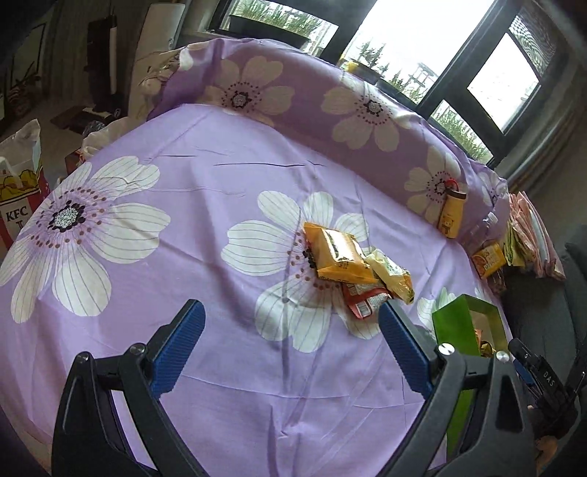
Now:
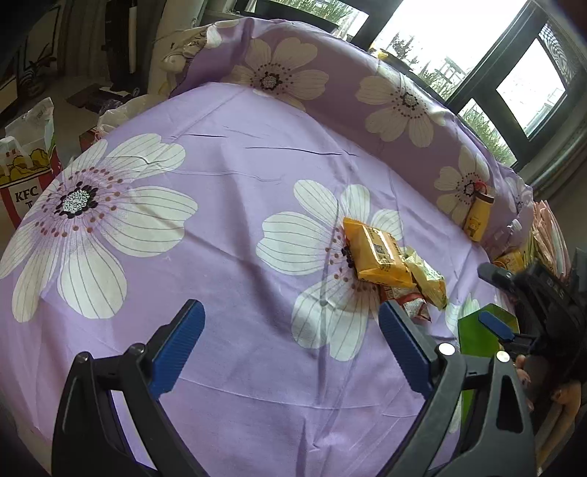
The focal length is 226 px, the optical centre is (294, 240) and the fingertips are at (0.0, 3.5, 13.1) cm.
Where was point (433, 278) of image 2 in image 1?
[396, 273]
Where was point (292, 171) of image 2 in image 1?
[256, 184]
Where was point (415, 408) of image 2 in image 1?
[389, 399]
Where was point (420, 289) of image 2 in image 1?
[385, 284]
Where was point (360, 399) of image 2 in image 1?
[327, 389]
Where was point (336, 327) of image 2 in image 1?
[299, 322]
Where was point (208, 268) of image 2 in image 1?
[180, 271]
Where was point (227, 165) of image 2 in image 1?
[196, 182]
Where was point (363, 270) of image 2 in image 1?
[321, 269]
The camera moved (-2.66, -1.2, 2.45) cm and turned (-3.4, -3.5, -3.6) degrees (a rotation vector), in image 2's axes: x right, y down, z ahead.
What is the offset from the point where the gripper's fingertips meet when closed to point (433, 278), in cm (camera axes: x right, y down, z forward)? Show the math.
Same point in image 1: (396, 273)
Lens distortion: too large to triangulate
Depth by eye ≈ 24.8 cm
Right of the camera ≈ 17.8 cm
Down from the camera ≈ 4.8 cm
From the fingertips = (right, down, depth) - fingertips = (17.8, 4.8, 24.8) - (0.0, 3.5, 13.1) = (17.8, 1.3, 11.7) cm
Between the fingers? no
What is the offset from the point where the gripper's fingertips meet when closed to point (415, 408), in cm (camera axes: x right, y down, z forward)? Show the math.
Same point in image 1: (389, 399)
Lens distortion: too large to triangulate
Depth by eye ≈ 17.8 cm
Right of the camera ≈ 13.9 cm
Down from the camera ≈ 19.3 cm
From the fingertips = (right, down, depth) - fingertips = (13.9, 19.3, 17.8) - (0.0, 3.5, 13.1) = (13.9, 15.8, 4.7) cm
Between the fingers? no
